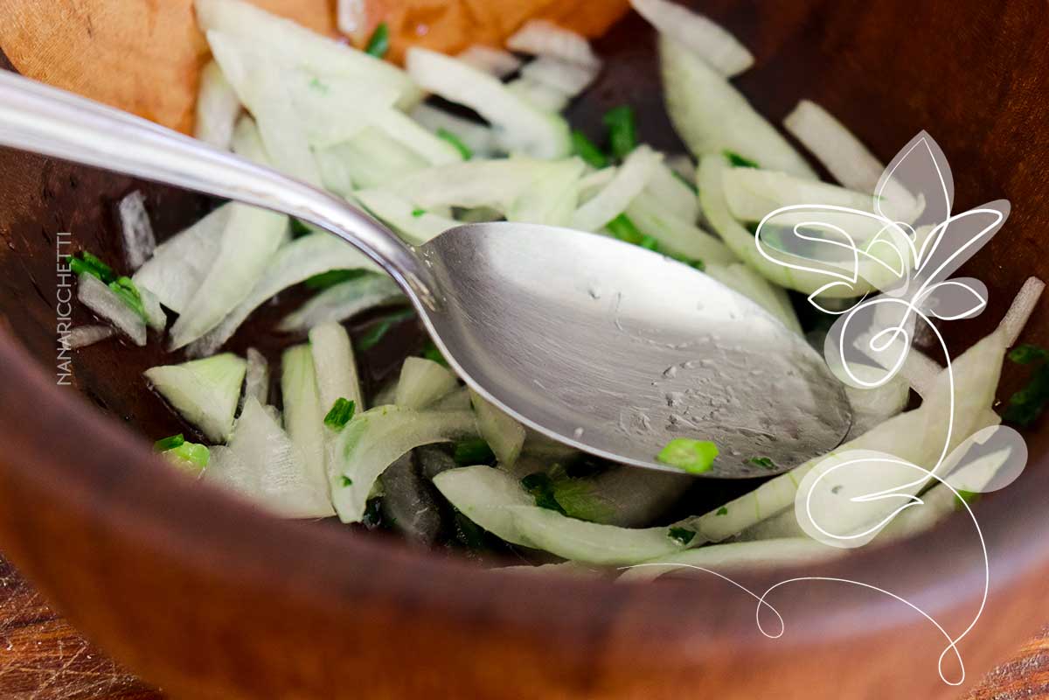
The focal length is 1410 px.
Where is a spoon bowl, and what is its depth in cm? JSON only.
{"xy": [626, 348], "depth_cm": 20.1}
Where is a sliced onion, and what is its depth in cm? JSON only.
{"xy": [888, 436], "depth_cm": 18.6}
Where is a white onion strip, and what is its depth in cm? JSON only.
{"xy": [552, 43], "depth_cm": 26.0}
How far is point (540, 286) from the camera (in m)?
0.21
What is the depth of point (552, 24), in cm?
25.9
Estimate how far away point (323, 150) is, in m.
0.24
